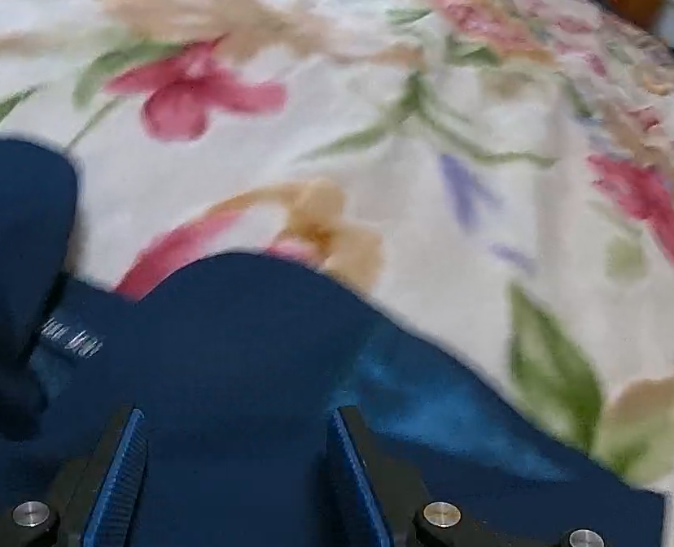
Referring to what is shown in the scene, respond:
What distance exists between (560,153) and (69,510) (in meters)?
0.365

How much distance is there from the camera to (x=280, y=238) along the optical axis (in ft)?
0.674

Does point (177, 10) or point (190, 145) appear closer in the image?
point (190, 145)

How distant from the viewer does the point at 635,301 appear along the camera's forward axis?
10.30 inches

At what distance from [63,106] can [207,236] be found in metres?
0.108

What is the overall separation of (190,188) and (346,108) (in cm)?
11.8

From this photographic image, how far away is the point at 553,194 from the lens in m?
0.301

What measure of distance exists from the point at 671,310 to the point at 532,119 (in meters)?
0.174

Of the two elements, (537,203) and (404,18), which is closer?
(537,203)

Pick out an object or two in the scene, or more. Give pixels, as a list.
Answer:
- small label [72, 344]

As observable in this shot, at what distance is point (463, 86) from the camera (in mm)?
356

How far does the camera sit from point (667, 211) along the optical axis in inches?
14.04

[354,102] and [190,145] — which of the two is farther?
[354,102]

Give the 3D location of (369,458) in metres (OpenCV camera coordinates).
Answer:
(0.007, 0.036, 0.097)

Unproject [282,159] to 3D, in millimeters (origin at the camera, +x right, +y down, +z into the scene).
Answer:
(-25, -53, 237)

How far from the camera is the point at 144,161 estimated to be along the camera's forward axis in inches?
8.23

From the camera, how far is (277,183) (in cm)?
22.6

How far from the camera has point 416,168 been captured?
10.59 inches
